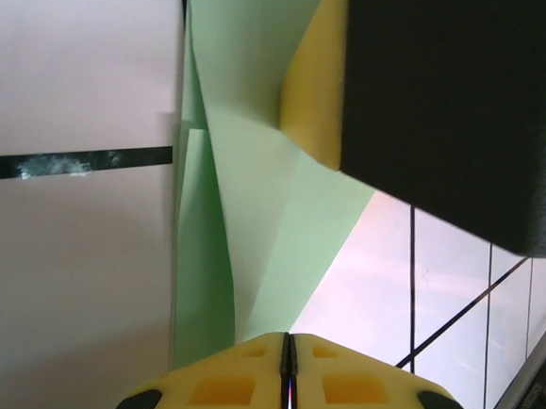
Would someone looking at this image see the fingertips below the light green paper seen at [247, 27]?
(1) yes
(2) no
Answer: 1
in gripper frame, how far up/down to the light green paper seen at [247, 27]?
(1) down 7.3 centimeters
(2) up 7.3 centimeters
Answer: 2
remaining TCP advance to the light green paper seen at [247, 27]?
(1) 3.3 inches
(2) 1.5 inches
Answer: 2
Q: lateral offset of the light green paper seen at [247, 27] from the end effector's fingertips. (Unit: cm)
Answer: Left 1.1 centimeters.
